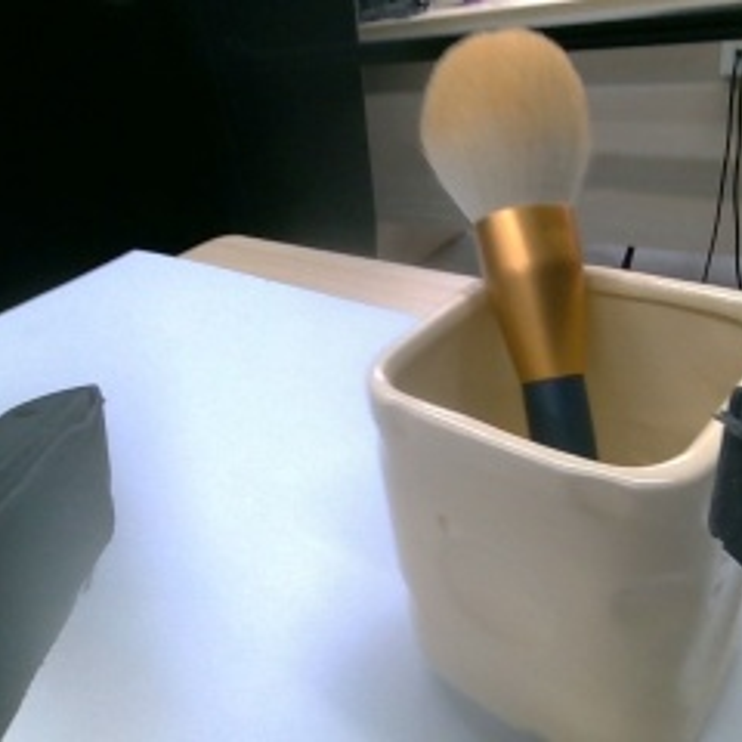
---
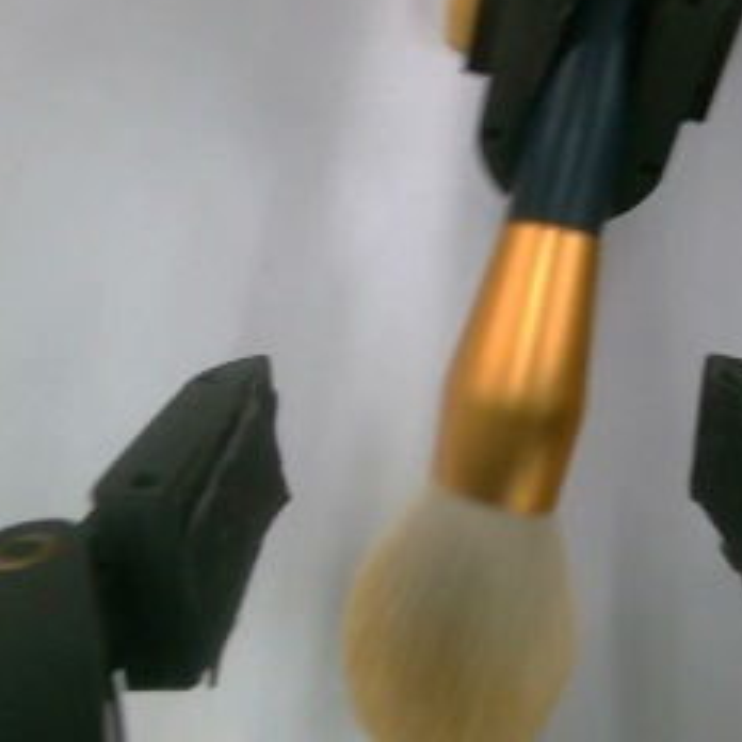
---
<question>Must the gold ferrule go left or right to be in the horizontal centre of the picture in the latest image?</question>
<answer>left</answer>
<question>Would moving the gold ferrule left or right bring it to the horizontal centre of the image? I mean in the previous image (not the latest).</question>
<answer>left</answer>
